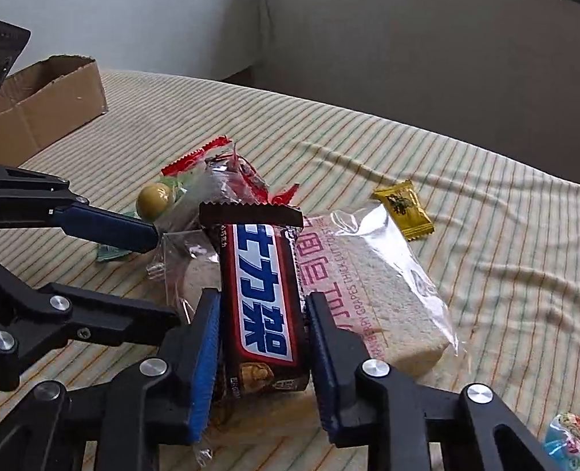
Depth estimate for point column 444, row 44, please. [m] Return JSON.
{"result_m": 0.546}

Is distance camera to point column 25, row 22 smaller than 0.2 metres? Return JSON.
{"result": false}

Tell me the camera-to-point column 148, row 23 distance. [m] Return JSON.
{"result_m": 0.499}

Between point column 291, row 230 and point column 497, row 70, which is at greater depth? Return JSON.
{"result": "point column 497, row 70"}

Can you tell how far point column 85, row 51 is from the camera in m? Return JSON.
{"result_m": 0.426}

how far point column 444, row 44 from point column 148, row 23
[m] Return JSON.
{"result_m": 0.544}

